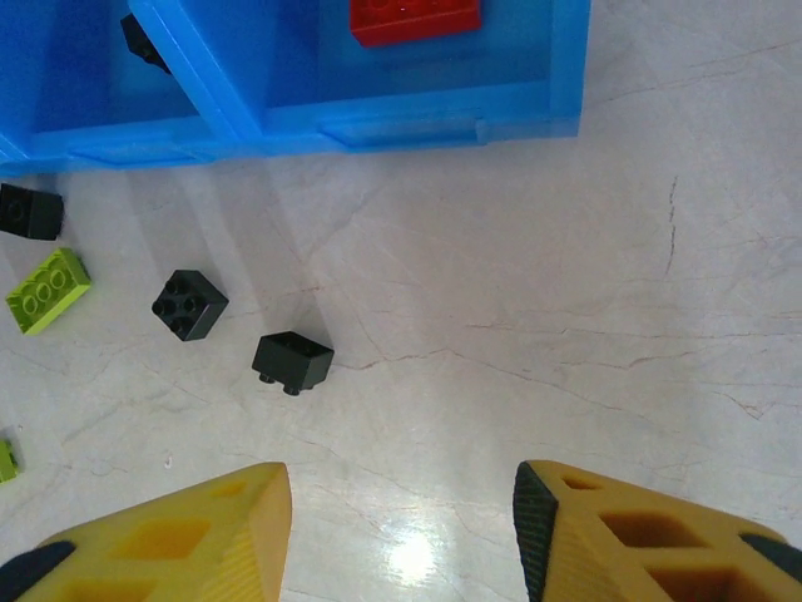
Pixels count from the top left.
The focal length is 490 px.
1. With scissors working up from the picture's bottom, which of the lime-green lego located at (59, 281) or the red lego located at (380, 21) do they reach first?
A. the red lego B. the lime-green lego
B.
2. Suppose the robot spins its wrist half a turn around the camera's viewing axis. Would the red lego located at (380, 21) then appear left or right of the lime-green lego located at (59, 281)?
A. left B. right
A.
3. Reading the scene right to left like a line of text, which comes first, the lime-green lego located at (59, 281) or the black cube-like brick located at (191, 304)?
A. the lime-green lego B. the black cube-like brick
B.
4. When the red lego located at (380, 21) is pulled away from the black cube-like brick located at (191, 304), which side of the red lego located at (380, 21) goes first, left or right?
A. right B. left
A.
